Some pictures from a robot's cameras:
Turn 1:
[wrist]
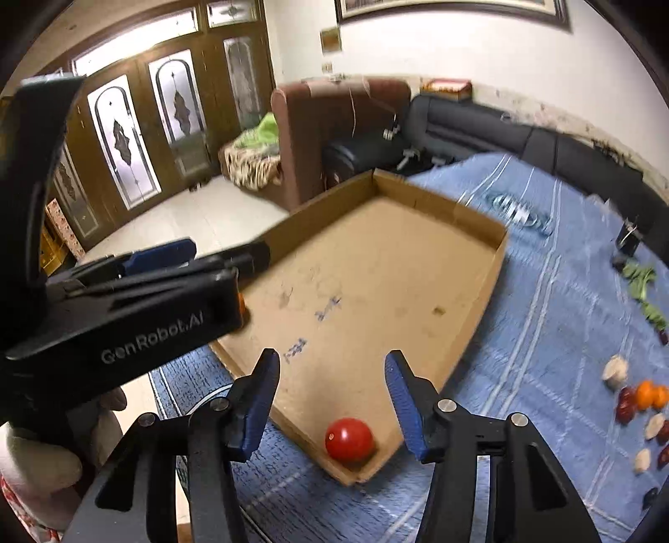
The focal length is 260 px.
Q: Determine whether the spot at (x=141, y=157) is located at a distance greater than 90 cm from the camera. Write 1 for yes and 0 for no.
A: 1
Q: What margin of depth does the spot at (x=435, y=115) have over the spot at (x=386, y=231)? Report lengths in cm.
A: around 89 cm
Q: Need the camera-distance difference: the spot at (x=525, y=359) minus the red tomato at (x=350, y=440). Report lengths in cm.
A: around 4 cm
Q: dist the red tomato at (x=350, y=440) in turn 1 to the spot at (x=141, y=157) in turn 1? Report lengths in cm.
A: around 330 cm
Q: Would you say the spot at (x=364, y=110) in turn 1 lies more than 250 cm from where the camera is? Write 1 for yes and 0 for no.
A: 0
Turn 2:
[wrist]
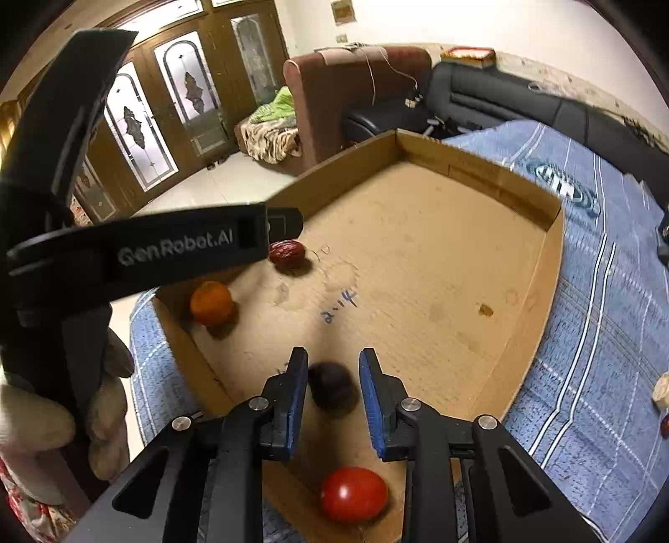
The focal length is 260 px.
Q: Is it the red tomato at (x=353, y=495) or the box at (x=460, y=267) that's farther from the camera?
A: the box
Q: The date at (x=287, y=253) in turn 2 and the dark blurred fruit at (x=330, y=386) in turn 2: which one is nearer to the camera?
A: the dark blurred fruit
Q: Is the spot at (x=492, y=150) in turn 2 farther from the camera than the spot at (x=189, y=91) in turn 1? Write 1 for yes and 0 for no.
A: 0
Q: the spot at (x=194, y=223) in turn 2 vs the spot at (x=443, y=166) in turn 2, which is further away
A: the spot at (x=443, y=166) in turn 2
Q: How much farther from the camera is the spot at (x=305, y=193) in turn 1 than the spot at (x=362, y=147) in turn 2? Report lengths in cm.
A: 133 cm
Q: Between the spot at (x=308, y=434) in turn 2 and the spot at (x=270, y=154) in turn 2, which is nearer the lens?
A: the spot at (x=308, y=434) in turn 2
